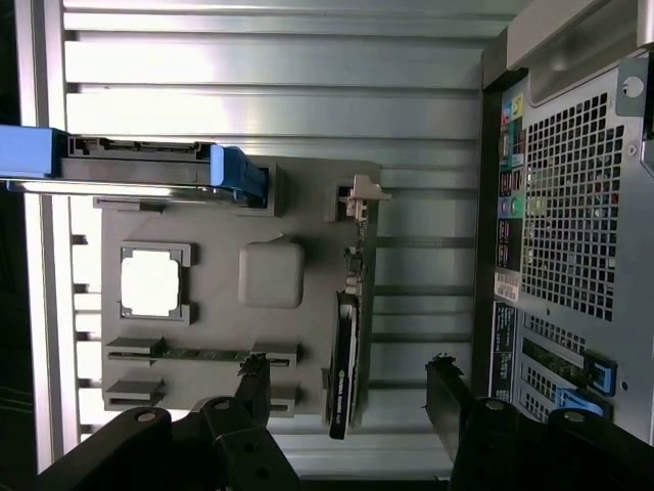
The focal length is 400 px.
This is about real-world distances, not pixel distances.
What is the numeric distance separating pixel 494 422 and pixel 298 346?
0.244 m

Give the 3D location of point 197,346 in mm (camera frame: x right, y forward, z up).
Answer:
(-103, 321, -77)

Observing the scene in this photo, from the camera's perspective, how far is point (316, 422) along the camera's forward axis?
336mm

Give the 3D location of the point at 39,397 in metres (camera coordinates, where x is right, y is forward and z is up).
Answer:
(-0.238, 0.331, -0.122)

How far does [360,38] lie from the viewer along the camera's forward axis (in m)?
0.312

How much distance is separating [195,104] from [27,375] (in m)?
1.270

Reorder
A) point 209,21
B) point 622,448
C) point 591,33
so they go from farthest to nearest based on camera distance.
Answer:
point 209,21 → point 591,33 → point 622,448

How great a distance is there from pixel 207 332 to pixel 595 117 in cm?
29.3

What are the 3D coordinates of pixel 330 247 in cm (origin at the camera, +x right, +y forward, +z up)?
(0.4, 31.9, 0.3)

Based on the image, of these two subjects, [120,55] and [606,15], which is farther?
[120,55]

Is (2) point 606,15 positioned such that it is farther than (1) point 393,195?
No

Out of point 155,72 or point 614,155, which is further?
point 155,72

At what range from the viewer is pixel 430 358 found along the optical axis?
0.332 m

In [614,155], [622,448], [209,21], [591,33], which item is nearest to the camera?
[622,448]

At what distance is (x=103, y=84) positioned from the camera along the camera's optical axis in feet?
1.038

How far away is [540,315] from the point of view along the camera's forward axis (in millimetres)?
250

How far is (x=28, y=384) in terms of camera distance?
3.895 ft

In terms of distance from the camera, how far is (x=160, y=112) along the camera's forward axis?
31.7 cm

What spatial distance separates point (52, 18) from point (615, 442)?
1.374ft

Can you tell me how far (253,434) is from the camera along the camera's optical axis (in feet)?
0.286

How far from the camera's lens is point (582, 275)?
0.692 feet

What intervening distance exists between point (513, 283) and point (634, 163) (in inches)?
4.91

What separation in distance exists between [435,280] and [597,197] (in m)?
0.144
